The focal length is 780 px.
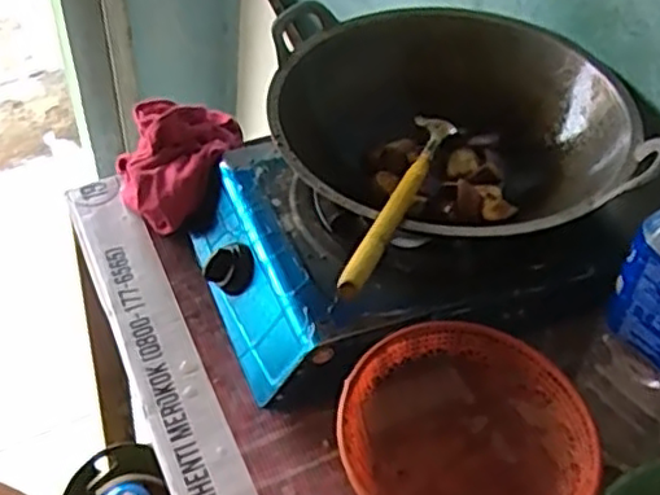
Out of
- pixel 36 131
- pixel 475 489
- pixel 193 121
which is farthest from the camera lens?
pixel 36 131

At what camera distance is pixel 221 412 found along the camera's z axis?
71.7 centimetres

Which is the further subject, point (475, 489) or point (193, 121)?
point (193, 121)

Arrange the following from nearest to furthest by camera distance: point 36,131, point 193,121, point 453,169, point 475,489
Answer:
point 475,489, point 453,169, point 193,121, point 36,131

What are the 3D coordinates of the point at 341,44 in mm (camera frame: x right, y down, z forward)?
(12, -208, 790)

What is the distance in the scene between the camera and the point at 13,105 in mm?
2152

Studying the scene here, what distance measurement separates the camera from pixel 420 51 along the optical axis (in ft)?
2.587

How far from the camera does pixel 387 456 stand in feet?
2.243

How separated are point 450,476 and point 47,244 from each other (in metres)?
1.697

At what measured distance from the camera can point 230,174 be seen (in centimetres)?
80.7

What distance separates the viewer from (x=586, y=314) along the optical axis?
0.785 meters

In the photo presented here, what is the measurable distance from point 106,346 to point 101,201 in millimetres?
341

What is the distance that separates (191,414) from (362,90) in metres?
0.359

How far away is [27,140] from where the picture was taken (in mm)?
2083

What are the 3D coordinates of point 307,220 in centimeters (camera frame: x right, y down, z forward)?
(-2.2, -2.6, 76.2)

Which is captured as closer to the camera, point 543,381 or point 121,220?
point 543,381

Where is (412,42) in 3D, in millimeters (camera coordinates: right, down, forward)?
(84, -210, 791)

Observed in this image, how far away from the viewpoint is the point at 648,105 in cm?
73.4

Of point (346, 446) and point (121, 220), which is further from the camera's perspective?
point (121, 220)

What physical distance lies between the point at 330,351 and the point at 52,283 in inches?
67.83

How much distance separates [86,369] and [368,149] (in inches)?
73.32

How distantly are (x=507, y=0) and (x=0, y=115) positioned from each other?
1730 millimetres

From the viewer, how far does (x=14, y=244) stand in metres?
2.082
